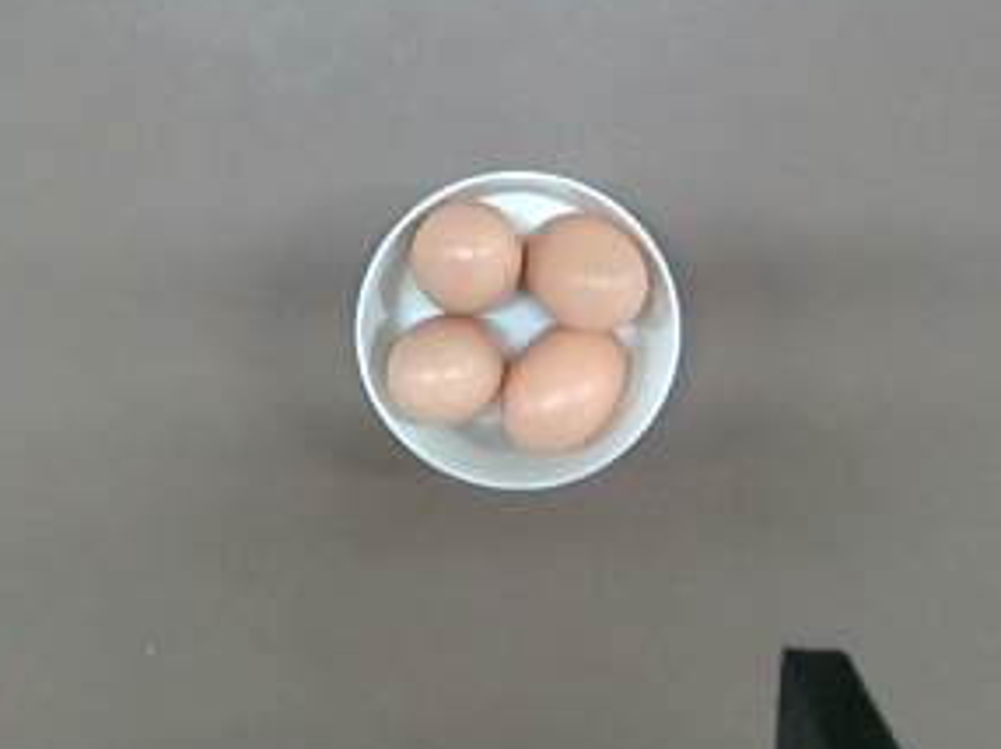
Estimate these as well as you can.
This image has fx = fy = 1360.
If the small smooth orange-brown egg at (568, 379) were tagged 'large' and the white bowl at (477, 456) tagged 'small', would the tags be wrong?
Yes.
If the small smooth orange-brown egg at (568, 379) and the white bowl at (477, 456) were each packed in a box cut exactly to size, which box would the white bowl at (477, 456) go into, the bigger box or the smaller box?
The bigger box.
